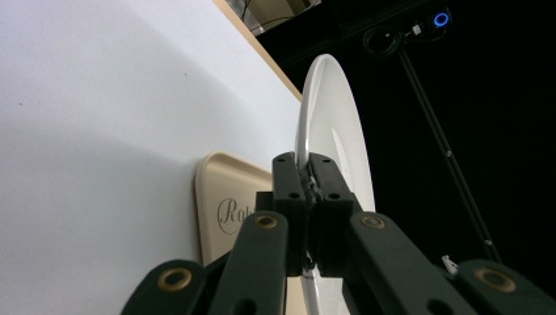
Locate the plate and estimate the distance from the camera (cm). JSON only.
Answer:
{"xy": [335, 124], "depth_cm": 23.8}

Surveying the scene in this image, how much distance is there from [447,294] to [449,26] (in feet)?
4.369

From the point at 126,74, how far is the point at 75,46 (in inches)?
1.34

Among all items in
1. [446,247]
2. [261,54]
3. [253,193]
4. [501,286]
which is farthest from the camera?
[446,247]

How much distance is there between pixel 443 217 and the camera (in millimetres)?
1130

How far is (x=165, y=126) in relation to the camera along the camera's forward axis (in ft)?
0.700

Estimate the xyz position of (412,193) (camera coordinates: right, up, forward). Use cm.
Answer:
(55.8, -14.9, 117.9)

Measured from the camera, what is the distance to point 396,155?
1.206 meters

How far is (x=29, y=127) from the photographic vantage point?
0.129 m

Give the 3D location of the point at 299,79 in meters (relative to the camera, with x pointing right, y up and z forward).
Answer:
(0.103, 0.376, 1.368)

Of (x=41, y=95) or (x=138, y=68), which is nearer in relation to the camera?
(x=41, y=95)

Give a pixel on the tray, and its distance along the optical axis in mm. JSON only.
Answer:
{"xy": [217, 190], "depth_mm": 242}

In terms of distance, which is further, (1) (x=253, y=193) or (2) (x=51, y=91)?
(1) (x=253, y=193)

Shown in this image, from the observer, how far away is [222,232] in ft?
0.754

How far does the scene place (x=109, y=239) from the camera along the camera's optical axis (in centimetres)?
14.7

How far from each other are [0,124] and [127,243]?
7.9 cm

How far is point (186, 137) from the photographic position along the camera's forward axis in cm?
23.2

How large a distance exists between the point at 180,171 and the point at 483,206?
1218 mm

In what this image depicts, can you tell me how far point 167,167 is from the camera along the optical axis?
201 mm
